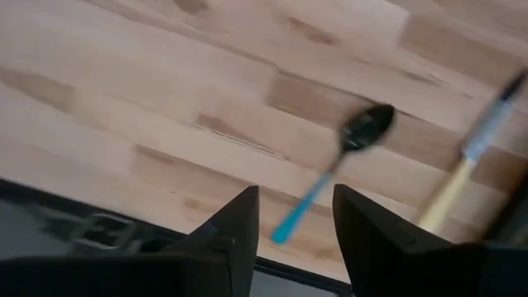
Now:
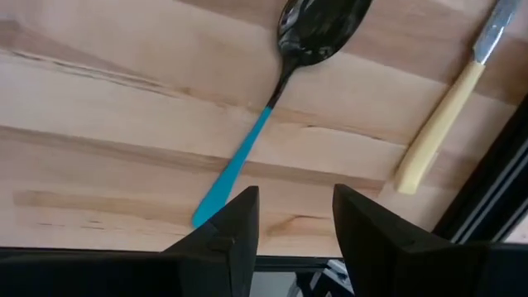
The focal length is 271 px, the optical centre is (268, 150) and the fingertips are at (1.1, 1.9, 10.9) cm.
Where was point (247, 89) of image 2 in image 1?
[319, 160]
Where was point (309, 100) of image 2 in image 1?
[355, 171]
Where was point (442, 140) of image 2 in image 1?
[446, 209]
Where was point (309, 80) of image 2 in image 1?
[356, 160]
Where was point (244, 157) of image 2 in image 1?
[310, 199]
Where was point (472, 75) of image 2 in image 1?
[464, 168]
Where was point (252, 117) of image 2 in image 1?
[319, 177]
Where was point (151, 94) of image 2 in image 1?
[268, 157]
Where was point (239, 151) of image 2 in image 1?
[308, 195]
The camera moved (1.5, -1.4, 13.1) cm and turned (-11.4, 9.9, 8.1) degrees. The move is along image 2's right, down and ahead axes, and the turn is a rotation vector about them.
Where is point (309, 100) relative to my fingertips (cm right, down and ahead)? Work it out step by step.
Same point in image 1: (355, 171)
Lens distortion: small
Without the rotation = (355, 171) rotated by (11.4, -9.9, -8.1) degrees = (304, 108)
Shift in y = 108 − 100 = 8 px, too small to triangulate
Depth by eye ≈ 18.0 cm
Right of the camera = (x − centre x) × depth / focal length = (309 − 268) × 18.0 / 271 = 2.7 cm
Down from the camera = (y − centre y) × depth / focal length = (100 − 150) × 18.0 / 271 = -3.3 cm
Offset = (right, down, depth) − fingertips = (2.7, -3.3, 18.0) − (1.1, 1.9, 10.9) = (1.6, -5.2, 7.1) cm
Would closing now pinch that exact spot? no
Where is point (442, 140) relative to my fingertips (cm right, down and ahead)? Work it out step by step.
Same point in image 1: (446, 209)
Lens distortion: small
Without the rotation = (446, 209) rotated by (11.4, -9.9, -8.1) degrees = (386, 132)
Shift in x = 386 − 442 = -56 px
Pixels from centre = 386 − 268 = 118 px
Depth = (focal length × move right − pixels from centre × move ahead) / shift = (271 × 1.5 − 118 × 13.1) / (-56) = (406.5 − 1545.8) / (-56) = -1139.3 / (-56) = 20.3 cm
Right of the camera ≈ 13.2 cm
Down from the camera ≈ -0.8 cm
Offset = (right, down, depth) − fingertips = (13.2, -0.8, 20.3) − (1.1, 1.9, 10.9) = (12.1, -2.7, 9.4) cm
Would closing now pinch that exact spot? no
